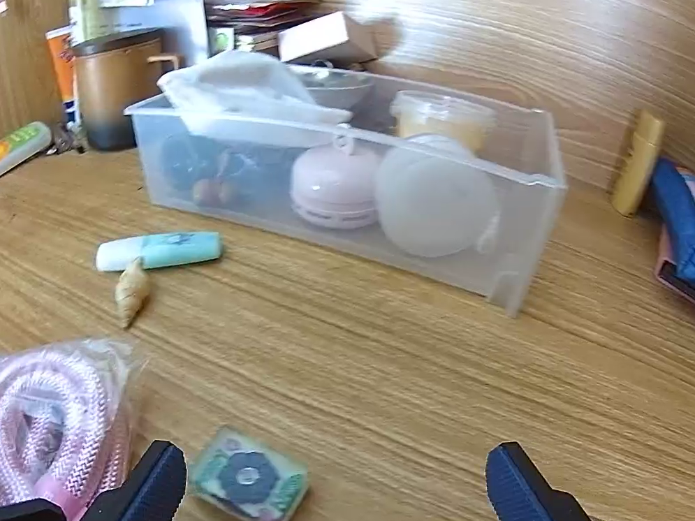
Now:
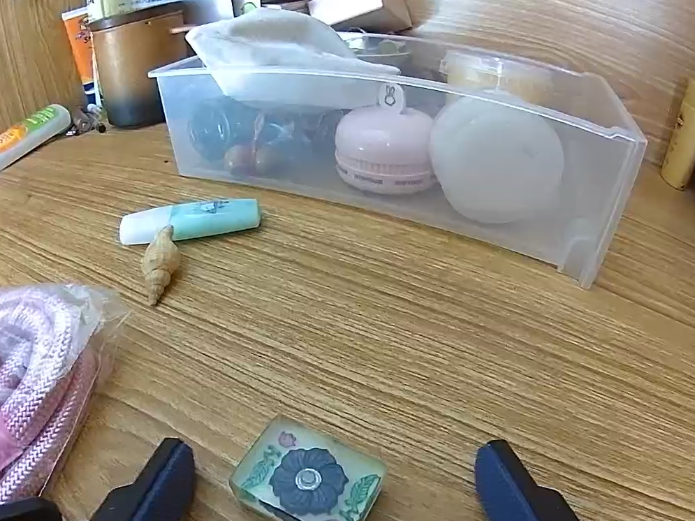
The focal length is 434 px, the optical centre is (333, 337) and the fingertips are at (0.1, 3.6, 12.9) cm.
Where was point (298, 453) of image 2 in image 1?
[240, 455]
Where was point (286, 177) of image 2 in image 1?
[246, 209]
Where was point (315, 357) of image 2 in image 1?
[260, 377]
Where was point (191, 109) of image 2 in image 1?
[162, 143]
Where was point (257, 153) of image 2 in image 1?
[221, 187]
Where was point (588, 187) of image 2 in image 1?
[515, 227]
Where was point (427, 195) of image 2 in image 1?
[371, 230]
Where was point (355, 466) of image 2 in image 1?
[285, 466]
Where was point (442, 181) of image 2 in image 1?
[383, 220]
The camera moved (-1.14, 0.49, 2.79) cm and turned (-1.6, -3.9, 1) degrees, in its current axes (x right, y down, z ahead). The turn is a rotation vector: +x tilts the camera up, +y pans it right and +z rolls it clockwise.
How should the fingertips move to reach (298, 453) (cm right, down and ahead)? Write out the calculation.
Same point in image 1: (240, 455)
Lens distortion: too large to triangulate
Depth ≈ 11.3 cm
Right of the camera = (x - centre x) * depth / focal length = (298 - 333) * 11.3 / 434 = -0.9 cm
Down from the camera = (y - centre y) * depth / focal length = (453 - 337) * 11.3 / 434 = 3.0 cm
Offset = (right, down, depth) - fingertips = (-0.9, 3.0, 11.3) - (0.1, 3.6, 12.9) = (-1.0, -0.6, -1.6) cm
Is that point where the fingertips would close? yes
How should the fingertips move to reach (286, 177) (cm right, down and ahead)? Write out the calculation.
Same point in image 1: (246, 209)
Lens distortion: too large to triangulate
Depth ≈ 22.7 cm
Right of the camera ≈ -2.6 cm
Down from the camera ≈ -8.8 cm
Offset = (right, down, depth) - fingertips = (-2.6, -8.8, 22.7) - (0.1, 3.6, 12.9) = (-2.7, -12.4, 9.8) cm
Is that point where the fingertips would close? no
